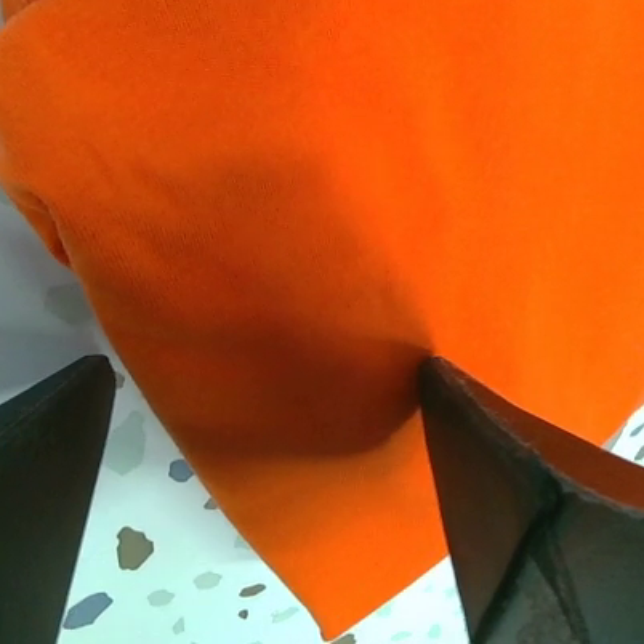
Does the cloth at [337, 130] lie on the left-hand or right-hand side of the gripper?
For alignment with the cloth at [337, 130], the direction of travel is right.
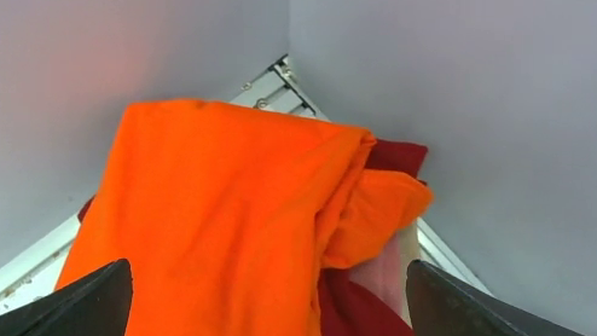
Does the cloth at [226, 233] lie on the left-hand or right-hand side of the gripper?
For alignment with the cloth at [226, 233], the direction of travel is left.
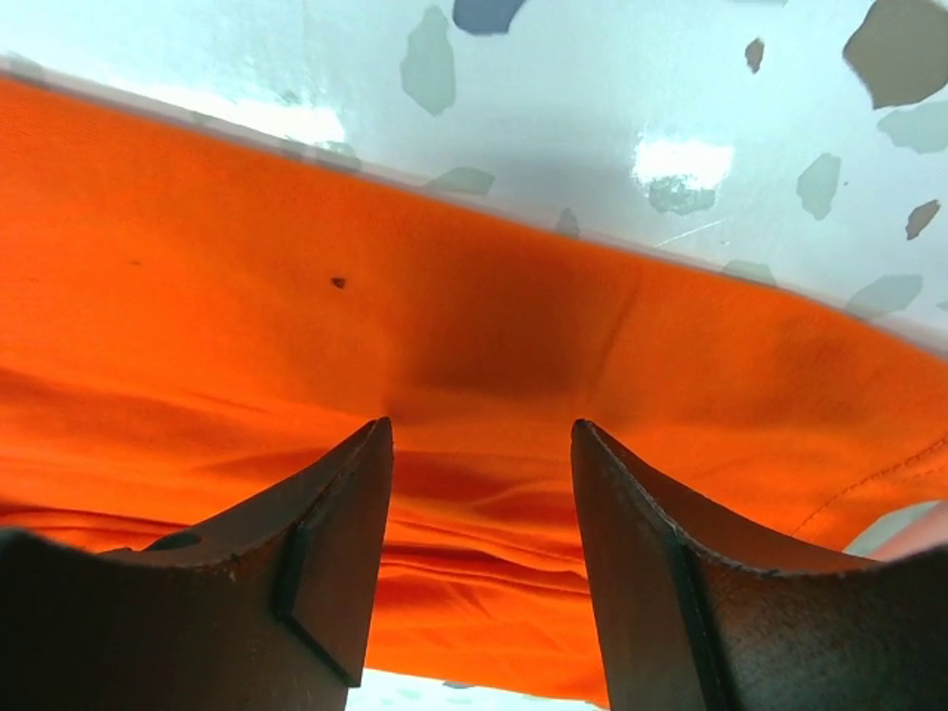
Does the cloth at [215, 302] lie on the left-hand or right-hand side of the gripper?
For alignment with the cloth at [215, 302], the direction of travel is left.
